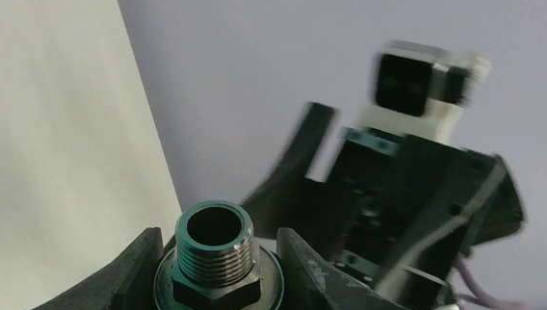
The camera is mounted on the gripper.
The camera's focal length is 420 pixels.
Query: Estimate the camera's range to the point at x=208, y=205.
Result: 11 cm
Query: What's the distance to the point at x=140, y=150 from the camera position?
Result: 67 cm
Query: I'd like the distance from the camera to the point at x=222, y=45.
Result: 74 cm
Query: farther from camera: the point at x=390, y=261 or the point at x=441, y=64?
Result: the point at x=441, y=64
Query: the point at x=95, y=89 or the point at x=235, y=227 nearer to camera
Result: the point at x=235, y=227
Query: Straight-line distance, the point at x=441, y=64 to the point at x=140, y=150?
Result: 51 cm
